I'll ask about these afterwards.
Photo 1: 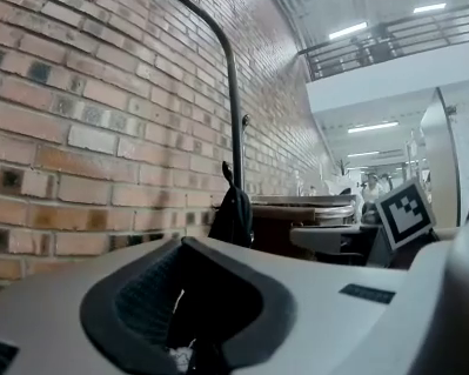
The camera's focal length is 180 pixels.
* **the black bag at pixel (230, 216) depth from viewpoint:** 37.3 cm
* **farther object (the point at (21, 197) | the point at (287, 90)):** the point at (287, 90)
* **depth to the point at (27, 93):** 16.3 cm
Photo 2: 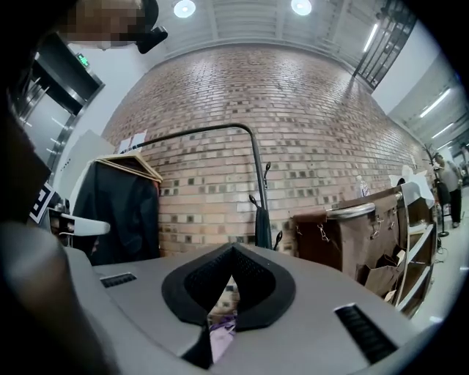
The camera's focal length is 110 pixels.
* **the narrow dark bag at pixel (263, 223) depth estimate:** 38.4 cm
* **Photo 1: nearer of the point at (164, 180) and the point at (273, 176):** the point at (164, 180)
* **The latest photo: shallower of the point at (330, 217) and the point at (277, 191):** the point at (330, 217)
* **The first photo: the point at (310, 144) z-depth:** 285.4 cm
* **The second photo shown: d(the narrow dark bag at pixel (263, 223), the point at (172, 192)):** 62.6 cm
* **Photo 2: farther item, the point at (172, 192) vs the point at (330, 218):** the point at (172, 192)
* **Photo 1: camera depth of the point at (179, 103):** 52.9 cm
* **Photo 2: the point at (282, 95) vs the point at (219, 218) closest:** the point at (219, 218)
